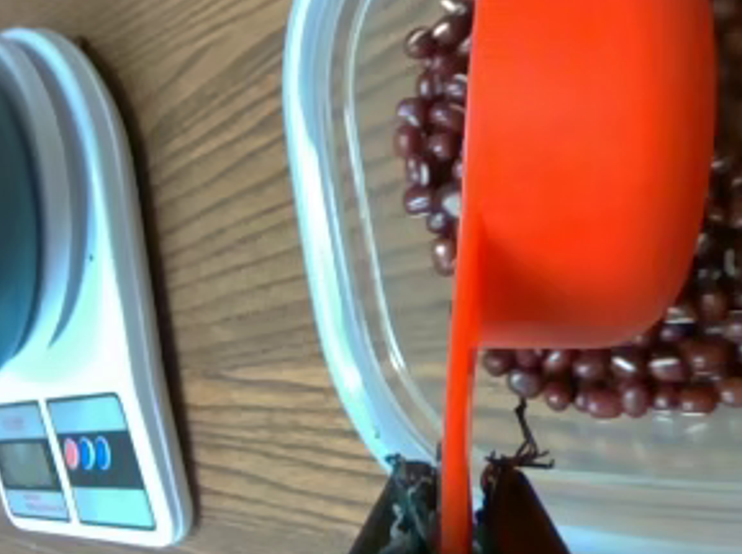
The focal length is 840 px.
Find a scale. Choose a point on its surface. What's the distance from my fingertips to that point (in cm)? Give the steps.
Where the fingertips would meet: at (479, 510), depth ≈ 9.5 cm
Scale: at (73, 409), depth ≈ 34.0 cm
Forward = object depth - fingertip depth = 34.0 - 9.5 = 24.5 cm
Right of the fingertips ≈ -16.7 cm
Down from the fingertips ≈ 4.9 cm
Straight-line distance = √(forward² + right² + down²) = √(24.5² + (-16.7)² + 4.9²) = 30.1 cm
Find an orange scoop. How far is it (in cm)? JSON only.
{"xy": [594, 37], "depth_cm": 9.9}
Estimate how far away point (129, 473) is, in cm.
31.9
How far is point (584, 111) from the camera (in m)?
0.098
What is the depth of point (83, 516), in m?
0.352
